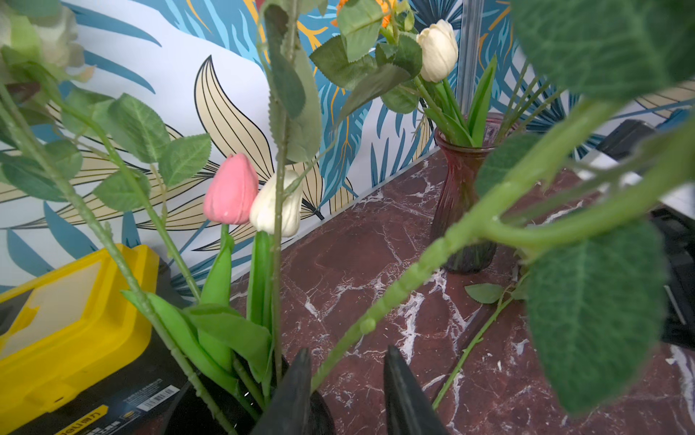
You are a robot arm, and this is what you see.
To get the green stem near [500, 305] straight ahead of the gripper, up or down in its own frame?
down
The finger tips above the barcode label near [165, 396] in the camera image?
yes
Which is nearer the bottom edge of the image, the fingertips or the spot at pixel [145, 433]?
the spot at pixel [145, 433]
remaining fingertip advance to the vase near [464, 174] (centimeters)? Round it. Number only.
24
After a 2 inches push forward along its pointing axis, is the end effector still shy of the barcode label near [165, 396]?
yes
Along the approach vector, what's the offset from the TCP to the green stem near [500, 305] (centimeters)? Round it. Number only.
20
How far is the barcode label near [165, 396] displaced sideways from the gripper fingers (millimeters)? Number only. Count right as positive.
-239
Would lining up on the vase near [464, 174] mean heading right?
yes
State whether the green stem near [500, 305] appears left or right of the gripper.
right
